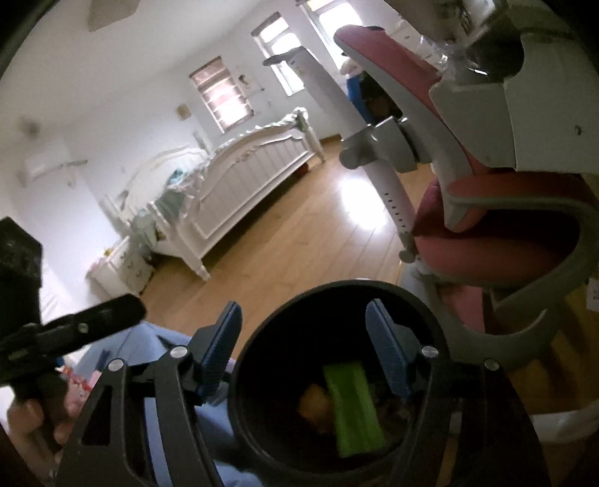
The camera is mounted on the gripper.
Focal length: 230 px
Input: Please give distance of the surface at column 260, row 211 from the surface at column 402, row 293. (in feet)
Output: 6.6
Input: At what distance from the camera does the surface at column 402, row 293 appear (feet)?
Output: 0.9
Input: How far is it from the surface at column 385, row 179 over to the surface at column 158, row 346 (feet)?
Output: 1.8
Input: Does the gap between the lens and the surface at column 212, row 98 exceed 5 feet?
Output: Yep.
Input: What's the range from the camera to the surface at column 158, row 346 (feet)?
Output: 0.8
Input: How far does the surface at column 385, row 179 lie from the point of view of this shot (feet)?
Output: 1.6
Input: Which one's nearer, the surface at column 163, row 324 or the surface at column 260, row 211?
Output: surface at column 163, row 324
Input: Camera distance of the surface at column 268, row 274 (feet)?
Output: 4.2
